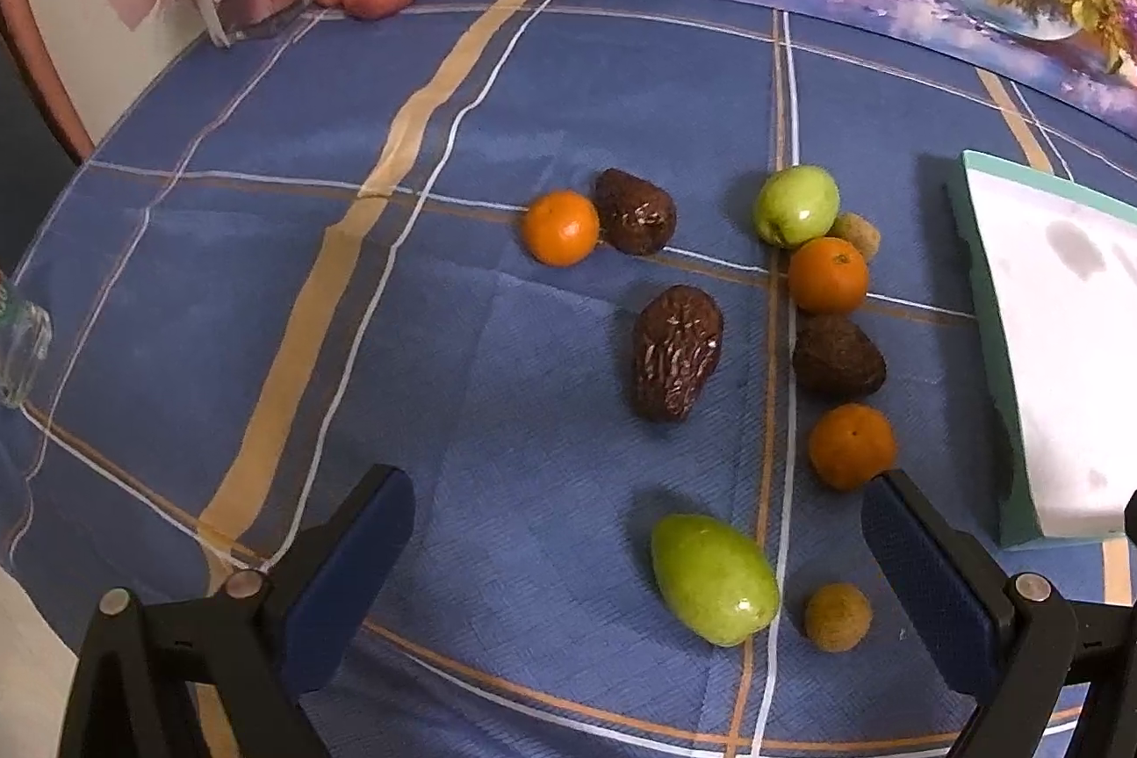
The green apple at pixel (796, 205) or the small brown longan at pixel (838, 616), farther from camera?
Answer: The green apple.
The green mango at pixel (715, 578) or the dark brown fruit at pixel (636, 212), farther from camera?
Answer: The dark brown fruit.
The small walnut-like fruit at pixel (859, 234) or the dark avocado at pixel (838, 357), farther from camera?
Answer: The small walnut-like fruit.
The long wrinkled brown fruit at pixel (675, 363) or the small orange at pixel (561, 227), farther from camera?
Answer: The small orange.
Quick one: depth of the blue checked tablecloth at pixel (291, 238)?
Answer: Approx. 0.256m.
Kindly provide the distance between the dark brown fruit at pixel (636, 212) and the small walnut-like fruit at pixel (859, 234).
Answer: Approx. 0.113m.
